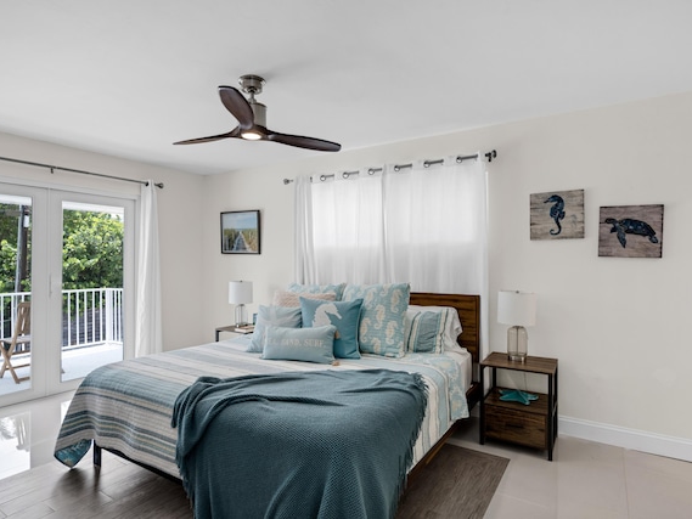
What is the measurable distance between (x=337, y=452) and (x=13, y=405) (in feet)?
12.2

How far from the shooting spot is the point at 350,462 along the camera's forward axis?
1639 millimetres

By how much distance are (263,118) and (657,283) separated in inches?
114

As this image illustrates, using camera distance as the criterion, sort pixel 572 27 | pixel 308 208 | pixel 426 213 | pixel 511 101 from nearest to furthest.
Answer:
pixel 572 27 → pixel 511 101 → pixel 426 213 → pixel 308 208

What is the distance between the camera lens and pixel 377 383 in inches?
91.6

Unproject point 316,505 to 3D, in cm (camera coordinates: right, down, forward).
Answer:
(-11, 95, 162)

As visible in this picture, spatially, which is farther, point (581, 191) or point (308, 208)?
point (308, 208)

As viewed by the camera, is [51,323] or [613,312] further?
[51,323]

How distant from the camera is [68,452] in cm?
261

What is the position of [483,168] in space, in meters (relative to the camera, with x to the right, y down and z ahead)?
(1.14, -0.76, 3.54)

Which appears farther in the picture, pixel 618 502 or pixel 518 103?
pixel 518 103

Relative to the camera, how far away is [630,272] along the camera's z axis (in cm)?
307

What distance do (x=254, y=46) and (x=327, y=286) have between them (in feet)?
7.04

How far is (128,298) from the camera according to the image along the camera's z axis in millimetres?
4716

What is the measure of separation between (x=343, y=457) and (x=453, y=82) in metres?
2.29

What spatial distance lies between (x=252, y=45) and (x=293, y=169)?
8.23 ft

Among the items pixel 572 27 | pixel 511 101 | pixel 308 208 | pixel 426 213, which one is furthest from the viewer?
pixel 308 208

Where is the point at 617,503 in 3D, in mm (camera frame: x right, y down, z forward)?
(1498, 1352, 2367)

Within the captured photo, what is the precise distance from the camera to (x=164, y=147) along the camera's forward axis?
13.6 ft

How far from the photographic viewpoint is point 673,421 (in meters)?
2.94

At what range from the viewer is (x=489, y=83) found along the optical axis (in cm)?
273

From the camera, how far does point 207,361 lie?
9.48 ft

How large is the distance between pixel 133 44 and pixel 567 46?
90.2 inches
